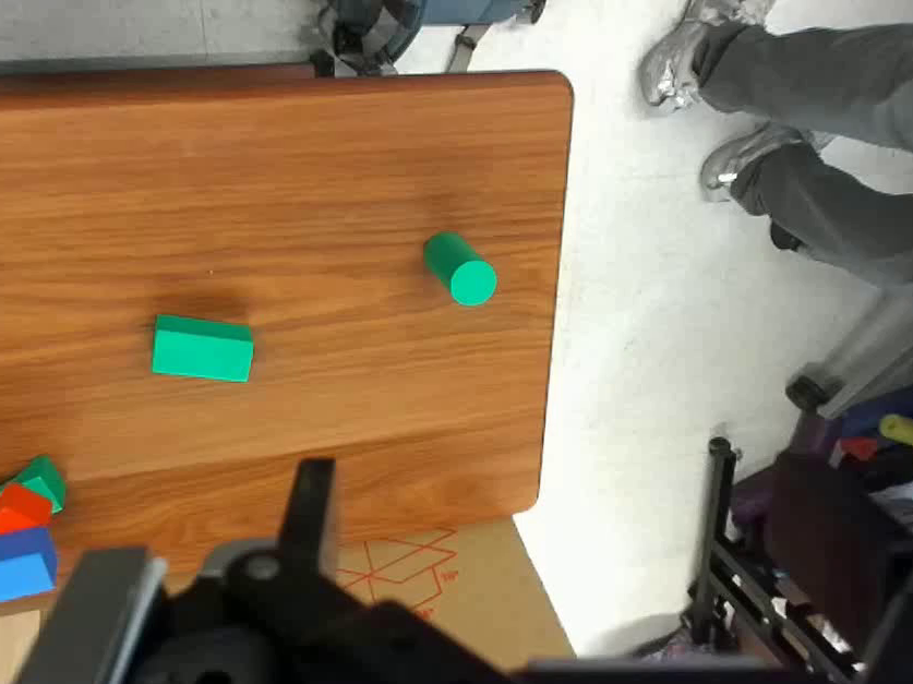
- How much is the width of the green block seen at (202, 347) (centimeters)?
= 3.5
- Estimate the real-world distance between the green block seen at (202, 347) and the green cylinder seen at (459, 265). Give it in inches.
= 6.6
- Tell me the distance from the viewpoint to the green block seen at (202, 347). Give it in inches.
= 19.6
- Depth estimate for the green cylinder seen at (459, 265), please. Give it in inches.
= 19.3
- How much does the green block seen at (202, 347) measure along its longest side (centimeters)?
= 5.9
